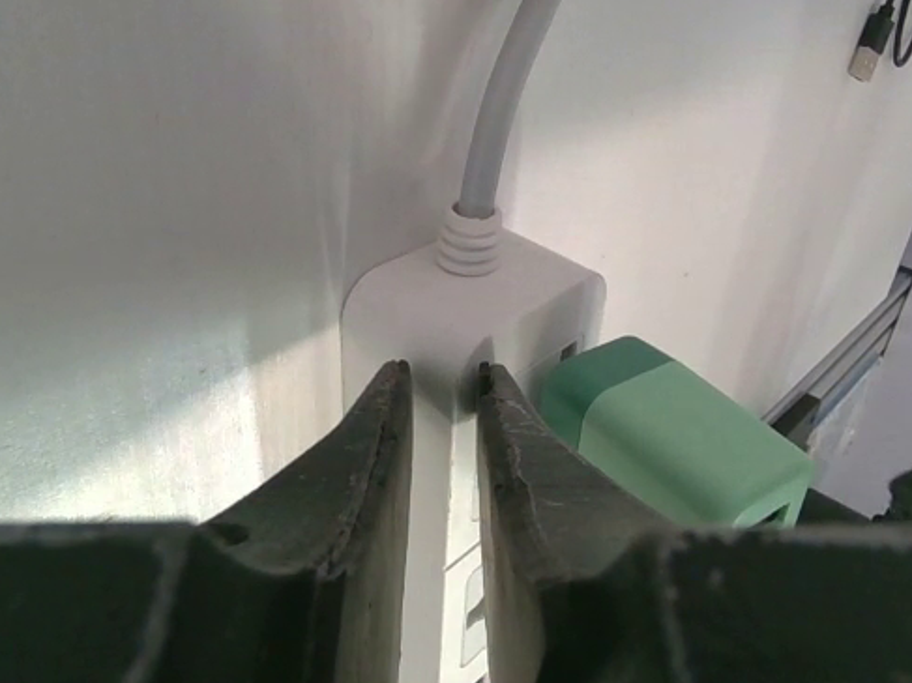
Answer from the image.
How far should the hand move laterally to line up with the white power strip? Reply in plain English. 1.3 centimeters to the right, approximately.
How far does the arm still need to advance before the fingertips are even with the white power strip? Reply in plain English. 0.8 centimeters from the fingertips.
